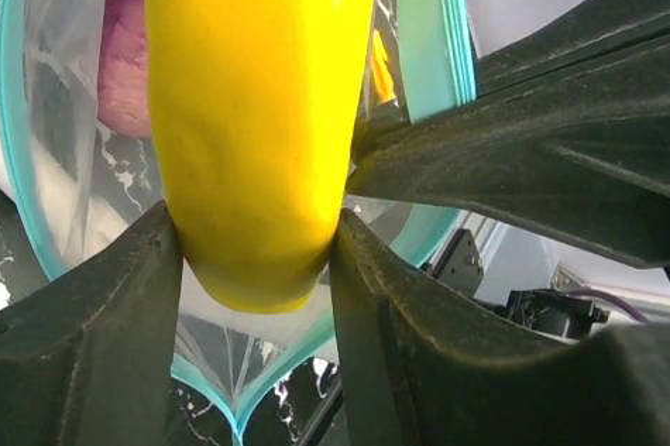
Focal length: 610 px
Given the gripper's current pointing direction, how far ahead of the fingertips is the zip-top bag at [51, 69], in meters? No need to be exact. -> 0.03 m.
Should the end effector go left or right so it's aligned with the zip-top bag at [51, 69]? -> Left.
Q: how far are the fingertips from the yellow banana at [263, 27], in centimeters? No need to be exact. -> 7 cm.
